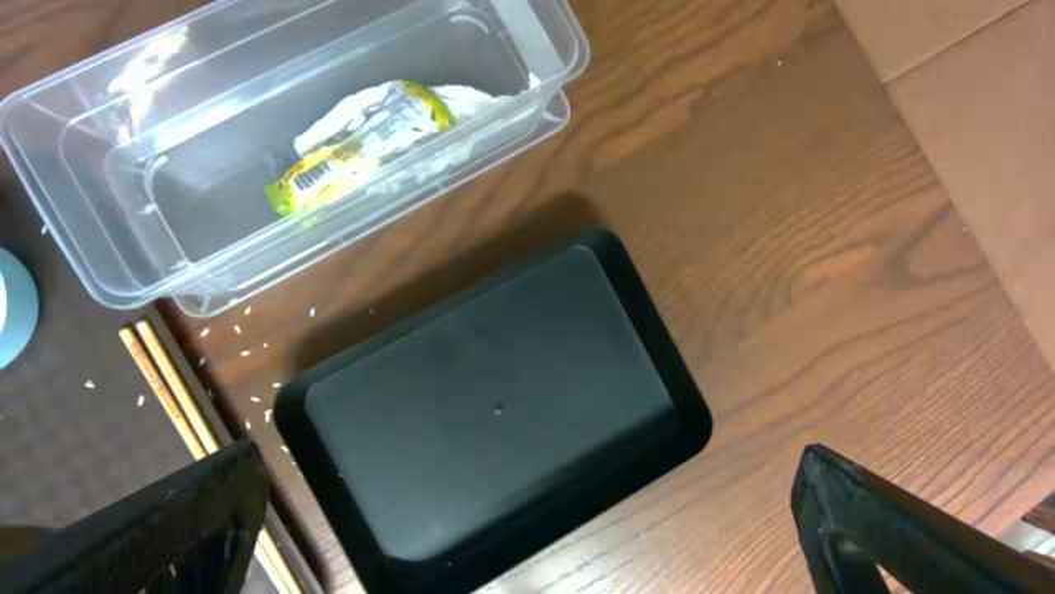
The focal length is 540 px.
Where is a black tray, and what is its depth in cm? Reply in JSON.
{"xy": [492, 419], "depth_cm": 40.6}
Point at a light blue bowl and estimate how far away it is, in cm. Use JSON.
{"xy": [27, 307], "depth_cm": 34.2}
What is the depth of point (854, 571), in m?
0.08
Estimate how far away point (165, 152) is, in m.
0.38
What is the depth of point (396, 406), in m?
0.40
